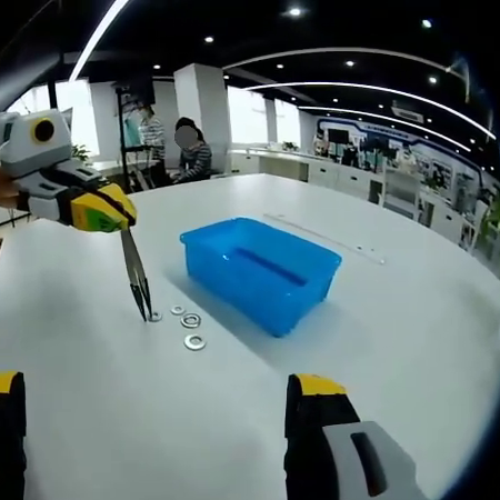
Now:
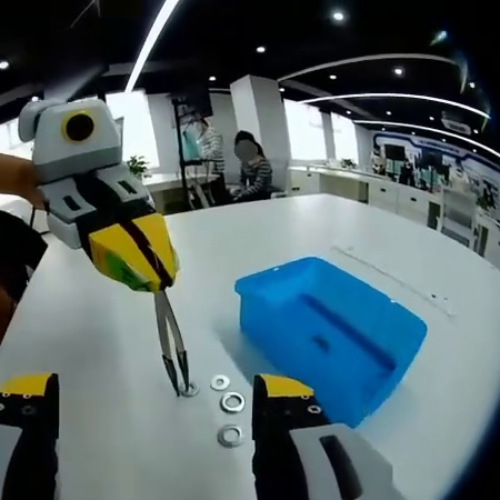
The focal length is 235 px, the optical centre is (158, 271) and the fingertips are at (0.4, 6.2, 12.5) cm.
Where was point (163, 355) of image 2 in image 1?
[131, 284]
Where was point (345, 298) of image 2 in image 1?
[271, 246]
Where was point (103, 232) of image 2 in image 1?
[81, 198]
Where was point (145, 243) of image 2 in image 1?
[112, 201]
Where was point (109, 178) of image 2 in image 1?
[68, 168]
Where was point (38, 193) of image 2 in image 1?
[13, 186]
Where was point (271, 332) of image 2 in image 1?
[212, 268]
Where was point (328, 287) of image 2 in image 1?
[257, 239]
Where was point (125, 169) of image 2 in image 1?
[77, 161]
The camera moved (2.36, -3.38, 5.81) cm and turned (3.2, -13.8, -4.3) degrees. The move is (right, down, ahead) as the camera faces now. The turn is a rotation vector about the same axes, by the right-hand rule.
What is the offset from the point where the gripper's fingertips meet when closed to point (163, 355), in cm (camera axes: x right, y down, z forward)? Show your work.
Match in image 1: (131, 284)
Lens distortion: too large to triangulate
Estimated depth ≈ 15.0 cm
Right of the camera ≈ 0.4 cm
Down from the camera ≈ 5.7 cm
From the fingertips = (right, down, depth) − fingertips = (0.4, 5.7, 15.0) − (0.4, 6.2, 12.5) = (0.0, -0.5, 2.5) cm
Would the fingertips close on that exact spot? no
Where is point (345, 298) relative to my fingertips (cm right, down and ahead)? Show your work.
Match in image 1: (271, 246)
Lens distortion: too large to triangulate
Estimated depth ≈ 18.8 cm
Right of the camera ≈ 19.6 cm
Down from the camera ≈ 2.9 cm
From the fingertips = (right, down, depth) − fingertips = (19.6, 2.9, 18.8) − (0.4, 6.2, 12.5) = (19.2, -3.3, 6.3) cm
Would the fingertips close on that exact spot? no
